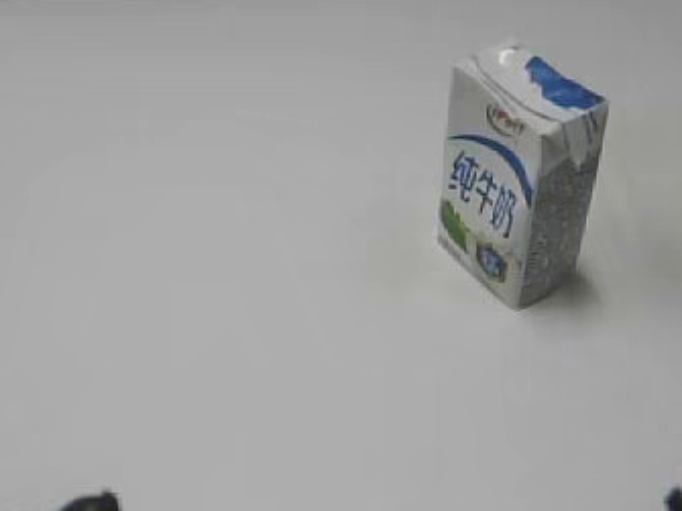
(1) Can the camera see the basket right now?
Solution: No.
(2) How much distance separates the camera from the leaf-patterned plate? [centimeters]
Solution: No leaf-patterned plate in view.
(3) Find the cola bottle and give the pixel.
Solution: Not in frame.
